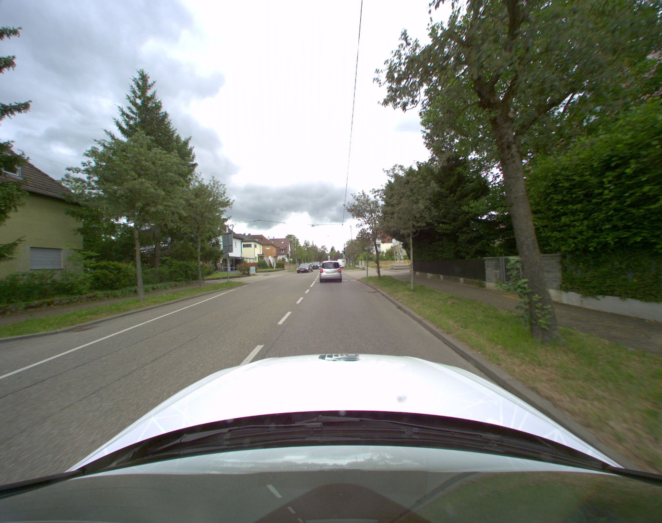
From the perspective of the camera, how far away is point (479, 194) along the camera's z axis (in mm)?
11344

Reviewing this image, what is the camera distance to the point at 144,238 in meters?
16.7

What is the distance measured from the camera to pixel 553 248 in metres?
6.37

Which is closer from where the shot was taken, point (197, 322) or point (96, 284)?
point (197, 322)

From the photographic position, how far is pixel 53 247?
17.0 m

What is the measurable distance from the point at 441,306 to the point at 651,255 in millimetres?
3935

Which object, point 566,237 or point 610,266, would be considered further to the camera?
point 566,237

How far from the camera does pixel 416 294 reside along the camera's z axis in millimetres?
9052

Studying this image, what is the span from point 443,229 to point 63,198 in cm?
2496

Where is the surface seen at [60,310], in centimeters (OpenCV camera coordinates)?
(-1033, 187, 929)

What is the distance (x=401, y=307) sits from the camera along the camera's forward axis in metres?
7.83

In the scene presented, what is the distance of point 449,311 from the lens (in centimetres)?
605

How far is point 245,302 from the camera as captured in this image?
9.76 m

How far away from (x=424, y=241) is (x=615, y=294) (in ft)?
35.9

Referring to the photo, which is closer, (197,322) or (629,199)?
(629,199)

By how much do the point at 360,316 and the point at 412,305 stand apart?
5.99ft

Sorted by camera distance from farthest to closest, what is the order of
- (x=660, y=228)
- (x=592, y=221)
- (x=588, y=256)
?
(x=588, y=256)
(x=592, y=221)
(x=660, y=228)

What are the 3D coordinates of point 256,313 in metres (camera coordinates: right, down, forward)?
(-2.40, 1.59, 7.54)

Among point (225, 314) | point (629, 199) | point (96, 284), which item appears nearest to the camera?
point (629, 199)

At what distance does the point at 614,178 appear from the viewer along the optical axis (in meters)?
4.94

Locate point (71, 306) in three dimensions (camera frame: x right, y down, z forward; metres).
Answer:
(-10.90, 1.88, 10.21)

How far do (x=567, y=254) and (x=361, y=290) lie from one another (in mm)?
7890

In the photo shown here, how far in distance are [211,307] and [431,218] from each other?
1047 cm
